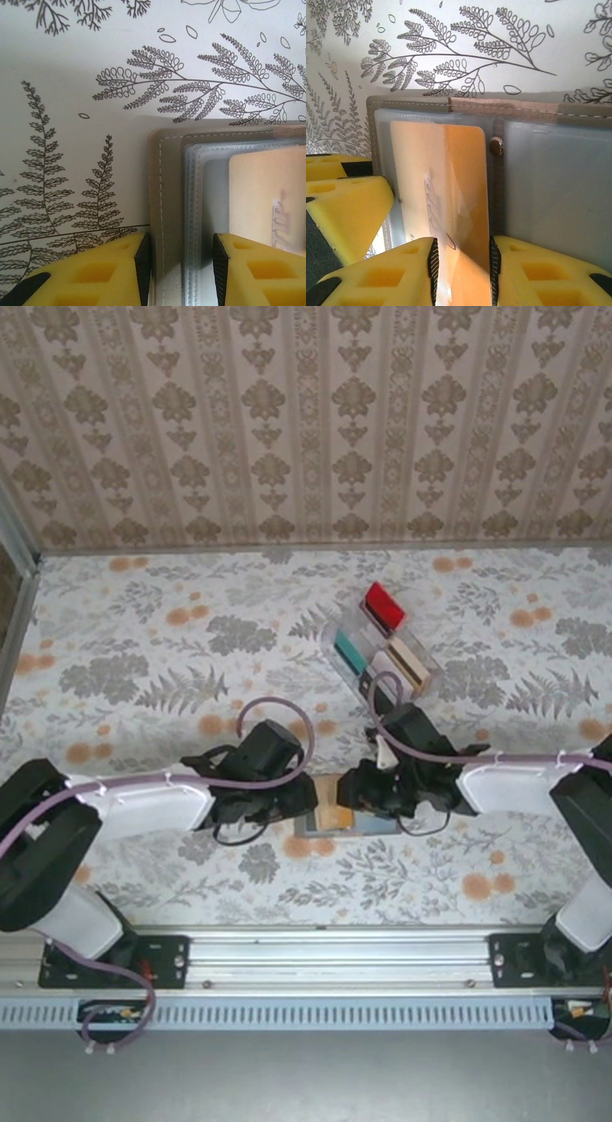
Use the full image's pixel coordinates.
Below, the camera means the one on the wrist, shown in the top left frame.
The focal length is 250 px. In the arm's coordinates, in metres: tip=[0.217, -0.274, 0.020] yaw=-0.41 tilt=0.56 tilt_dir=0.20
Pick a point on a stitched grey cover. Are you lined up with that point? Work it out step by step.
Stitched grey cover: pixel (167, 191)
Going straight down, the gripper lands at: (182, 244)
Gap right in the picture ≈ -0.006 m
Gap up in the picture ≈ 0.022 m
Picture right, in the arm's axes = (cos(yaw), sin(yaw)) = (cos(-0.41), sin(-0.41)) = (0.917, -0.399)
Picture up, in the arm's axes = (-sin(yaw), cos(yaw)) = (0.399, 0.917)
Move = gap right × picture right + gap up × picture up = -0.006 × (0.917, -0.399) + 0.022 × (0.399, 0.917) = (0.003, 0.023) m
Target = tip + move = (0.217, -0.274) + (0.003, 0.023) = (0.220, -0.251) m
Length of the move = √(0.003² + 0.023²) = 0.023 m
Lined up (within 0.02 m)? 0.023 ≥ 0.02, so no
